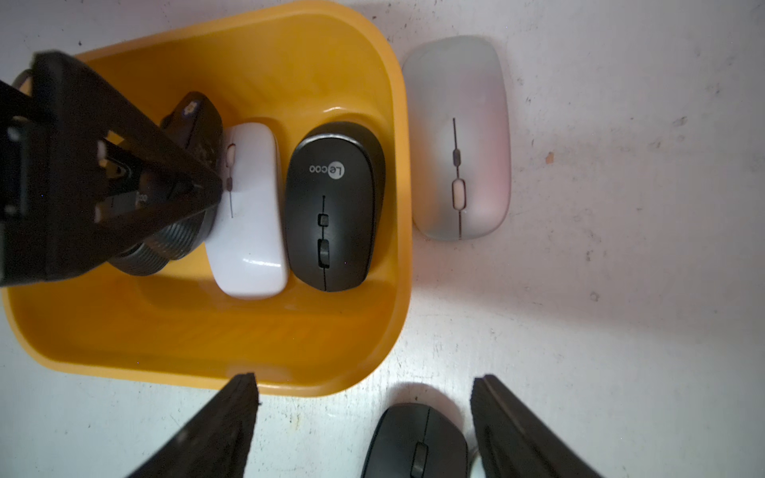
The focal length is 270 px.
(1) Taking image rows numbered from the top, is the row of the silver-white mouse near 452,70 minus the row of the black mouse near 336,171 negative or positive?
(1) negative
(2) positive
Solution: (1) negative
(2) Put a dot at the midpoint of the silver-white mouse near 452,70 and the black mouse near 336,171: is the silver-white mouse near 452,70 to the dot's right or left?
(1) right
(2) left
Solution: (1) right
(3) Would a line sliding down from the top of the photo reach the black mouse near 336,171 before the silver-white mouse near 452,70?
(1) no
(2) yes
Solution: (1) no
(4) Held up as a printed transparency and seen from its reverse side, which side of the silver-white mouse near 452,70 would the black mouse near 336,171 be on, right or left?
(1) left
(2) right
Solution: (2) right
